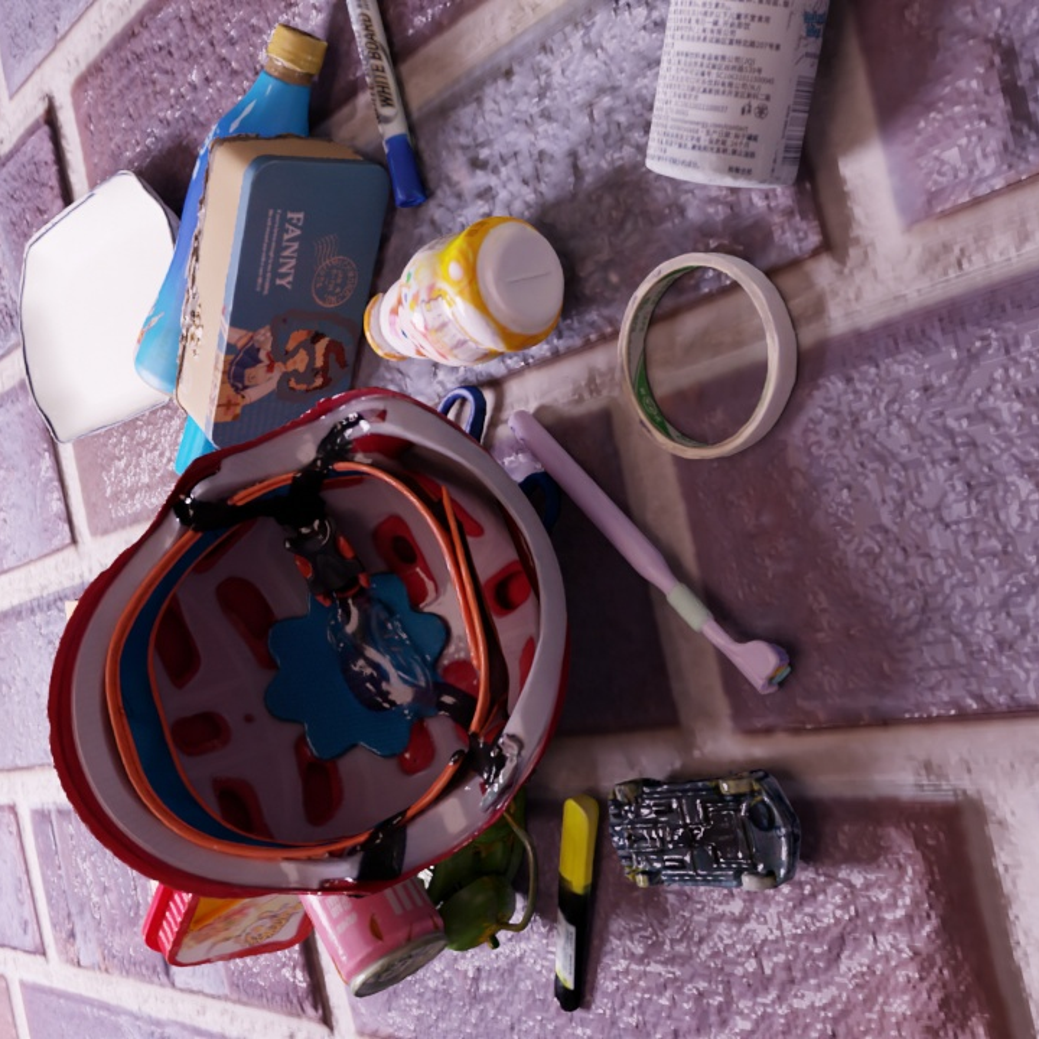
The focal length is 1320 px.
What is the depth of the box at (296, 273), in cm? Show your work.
Endpoints: (290, 136), (232, 446)
True span ~ 17.3 cm
Apparent span = sqrt((290 - 232)**2 + (446 - 136)**2) = 315 px
Depth = focal length * true span / apparent span = 1320 * 17.3 / 315 = 72.5 cm
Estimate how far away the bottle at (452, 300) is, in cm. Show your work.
Endpoints: (368, 345), (561, 262)
True span ~ 10.1 cm
Apparent span = sqrt((561 - 368)**2 + (345 - 262)**2) = 210 px
Depth = focal length * true span / apparent span = 1320 * 10.1 / 210 = 63.5 cm
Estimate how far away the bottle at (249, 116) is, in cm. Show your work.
Endpoints: (309, 33), (136, 371)
True span ~ 21.9 cm
Apparent span = sqrt((309 - 136)**2 + (371 - 33)**2) = 380 px
Depth = focal length * true span / apparent span = 1320 * 21.9 / 380 = 76.1 cm
